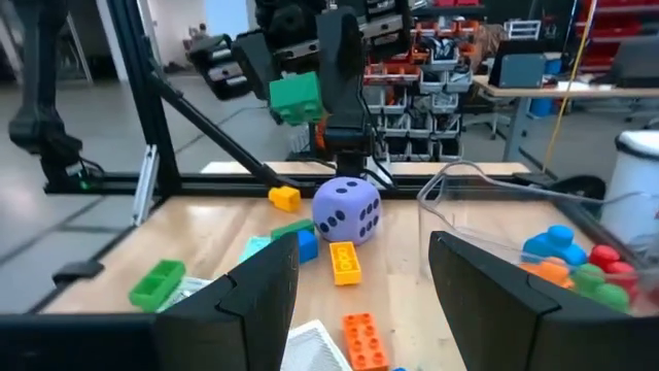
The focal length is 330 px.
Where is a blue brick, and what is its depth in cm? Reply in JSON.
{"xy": [307, 240], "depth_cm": 45.9}
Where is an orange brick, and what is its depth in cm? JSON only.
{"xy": [367, 357], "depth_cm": 30.7}
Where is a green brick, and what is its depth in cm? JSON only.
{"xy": [296, 102], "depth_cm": 22.4}
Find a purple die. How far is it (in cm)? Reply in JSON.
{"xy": [346, 206], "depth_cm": 46.6}
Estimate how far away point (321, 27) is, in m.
0.250
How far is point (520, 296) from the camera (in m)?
0.062
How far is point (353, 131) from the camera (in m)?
0.566
